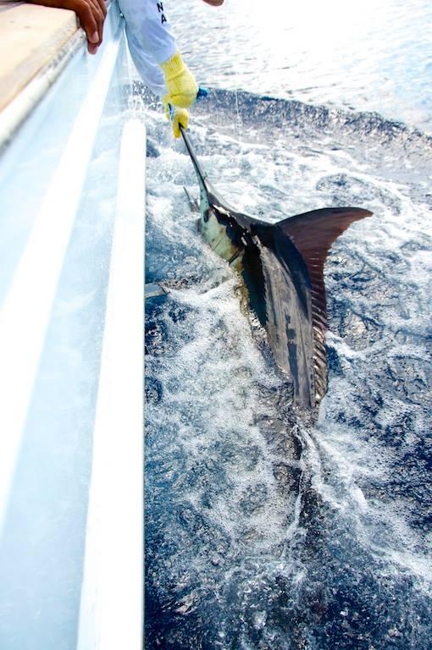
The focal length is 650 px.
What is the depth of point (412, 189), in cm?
255.6
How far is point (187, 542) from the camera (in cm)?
143.0
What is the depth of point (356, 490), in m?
1.504
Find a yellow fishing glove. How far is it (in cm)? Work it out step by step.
Location: (179, 83)
Edges: (174, 55), (185, 107)
Size in the image = √((185 − 174)² + (107 − 55)²) = 53 px
Real size ≈ 21.0 cm
Depth = focal length × real size ÷ size in the image = 650 × 21.0 ÷ 53 = 257.5 cm
